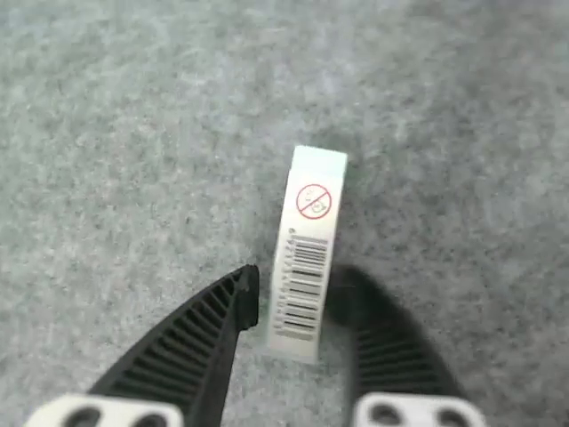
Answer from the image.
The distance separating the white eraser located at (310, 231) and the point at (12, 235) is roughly 107 mm.
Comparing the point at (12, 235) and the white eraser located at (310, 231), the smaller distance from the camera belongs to the white eraser located at (310, 231).
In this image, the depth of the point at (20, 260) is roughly 139 mm.
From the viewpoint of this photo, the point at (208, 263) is 129 mm away.
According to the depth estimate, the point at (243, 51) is 133 mm from the camera.
